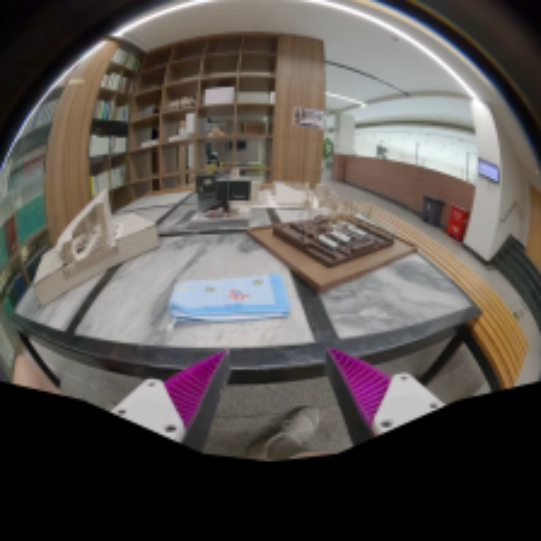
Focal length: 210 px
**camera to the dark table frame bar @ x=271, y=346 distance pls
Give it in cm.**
35.5 cm

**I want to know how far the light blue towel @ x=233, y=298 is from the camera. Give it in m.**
0.441 m

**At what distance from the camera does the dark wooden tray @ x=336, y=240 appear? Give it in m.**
0.674 m

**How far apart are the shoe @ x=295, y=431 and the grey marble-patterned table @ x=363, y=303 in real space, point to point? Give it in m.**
0.431 m

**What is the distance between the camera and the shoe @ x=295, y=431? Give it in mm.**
492 mm

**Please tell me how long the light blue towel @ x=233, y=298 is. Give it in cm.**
25.2 cm

